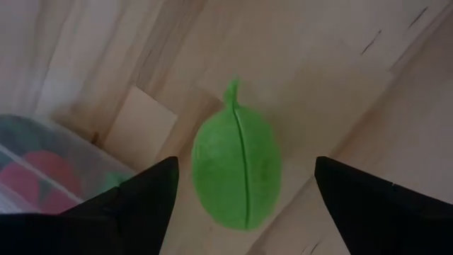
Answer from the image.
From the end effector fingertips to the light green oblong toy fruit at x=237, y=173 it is 0.01 m.
